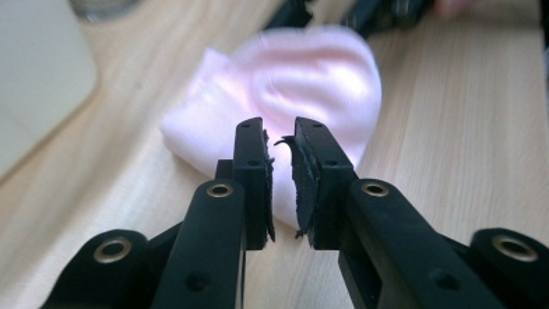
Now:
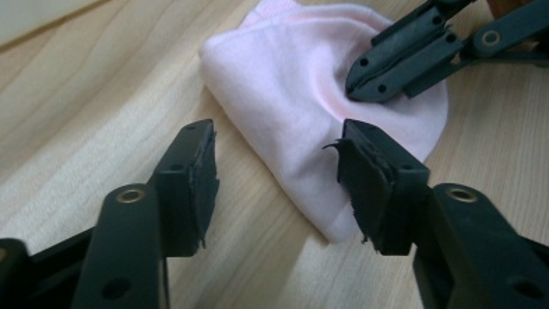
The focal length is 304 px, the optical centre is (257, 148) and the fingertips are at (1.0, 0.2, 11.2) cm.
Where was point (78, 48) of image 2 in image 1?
[70, 152]
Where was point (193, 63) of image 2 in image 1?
[158, 139]
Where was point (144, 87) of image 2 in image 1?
[123, 170]
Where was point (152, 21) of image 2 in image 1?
[121, 112]
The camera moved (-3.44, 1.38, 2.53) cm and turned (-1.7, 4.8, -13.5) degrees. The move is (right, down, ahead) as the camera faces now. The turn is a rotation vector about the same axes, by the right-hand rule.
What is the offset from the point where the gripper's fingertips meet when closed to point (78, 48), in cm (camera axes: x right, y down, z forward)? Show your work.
Match in image 1: (70, 152)
Lens distortion: small
Without the rotation = (70, 152) rotated by (1.7, -4.8, 13.5) degrees = (38, 94)
Disparity in y = 94 - 48 = 46 px
Pixels from centre = 94 - 148 = -54 px
Depth = (focal length * move down - pixels from centre * move ahead) / disparity = (304 * 1.38 - (-54) * 2.53) / 46 = (419.52 - (-136.62)) / 46 = 556.14 / 46 = 12.1 cm
Right of the camera = (x - centre x) * depth / focal length = (78 - 257) * 12.1 / 304 = -7.1 cm
Down from the camera = (y - centre y) * depth / focal length = (48 - 148) * 12.1 / 304 = -4.0 cm
From the fingertips = (right, down, depth) - fingertips = (-7.1, -4.0, 12.1) - (1.0, 0.2, 11.2) = (-8.1, -4.2, 0.9) cm
Between the fingers? no
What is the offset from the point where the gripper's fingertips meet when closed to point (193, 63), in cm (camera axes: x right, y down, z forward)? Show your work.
Match in image 1: (158, 139)
Lens distortion: small
Without the rotation = (158, 139) rotated by (1.7, -4.8, 13.5) degrees = (135, 103)
Disparity in x = 135 - 193 = -58 px
Pixels from centre = 135 - 257 = -122 px
Depth = (focal length * move right - pixels from centre * move ahead) / disparity = (304 * (-3.44) - (-122) * 2.53) / (-58) = (-1045.76 - (-308.66)) / (-58) = -737.1 / (-58) = 12.7 cm
Right of the camera = (x - centre x) * depth / focal length = (193 - 257) * 12.7 / 304 = -2.7 cm
Down from the camera = (y - centre y) * depth / focal length = (63 - 148) * 12.7 / 304 = -3.6 cm
From the fingertips = (right, down, depth) - fingertips = (-2.7, -3.6, 12.7) - (1.0, 0.2, 11.2) = (-3.7, -3.8, 1.5) cm
Between the fingers? no
